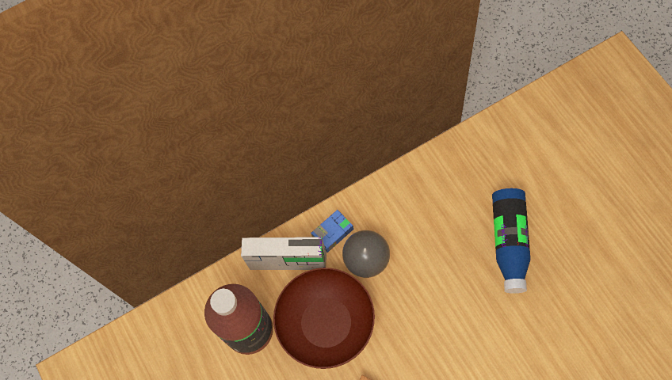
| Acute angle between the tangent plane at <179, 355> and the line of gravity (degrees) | 90 |
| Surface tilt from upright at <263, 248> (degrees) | 90 |
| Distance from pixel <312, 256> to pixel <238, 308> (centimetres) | 14.6 |
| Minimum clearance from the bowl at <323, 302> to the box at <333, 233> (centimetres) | 3.6 |
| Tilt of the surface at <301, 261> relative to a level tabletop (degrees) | 90 |
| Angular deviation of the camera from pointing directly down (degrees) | 22 |
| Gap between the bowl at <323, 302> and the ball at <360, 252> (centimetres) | 0.5 |
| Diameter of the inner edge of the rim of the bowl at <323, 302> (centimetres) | 13.4 |
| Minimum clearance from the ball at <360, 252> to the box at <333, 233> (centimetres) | 1.6 |
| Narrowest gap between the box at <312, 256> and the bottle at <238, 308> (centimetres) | 5.1 |
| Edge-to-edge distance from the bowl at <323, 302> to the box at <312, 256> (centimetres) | 0.8 |
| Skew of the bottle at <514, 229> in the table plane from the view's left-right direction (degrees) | 89 |
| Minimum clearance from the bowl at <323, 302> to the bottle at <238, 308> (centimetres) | 0.6 |
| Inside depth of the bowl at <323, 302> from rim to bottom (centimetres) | 3.6 |
